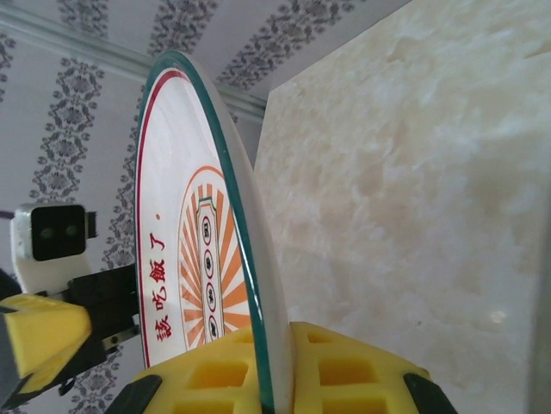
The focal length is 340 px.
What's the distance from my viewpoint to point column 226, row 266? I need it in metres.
0.123 m
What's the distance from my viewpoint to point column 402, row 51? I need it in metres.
0.359 m
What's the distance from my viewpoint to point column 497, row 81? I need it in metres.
0.257 m
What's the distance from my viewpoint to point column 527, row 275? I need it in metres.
0.214 m
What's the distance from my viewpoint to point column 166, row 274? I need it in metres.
0.195 m
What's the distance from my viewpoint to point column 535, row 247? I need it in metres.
0.213 m
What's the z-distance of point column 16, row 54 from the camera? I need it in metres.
0.558 m
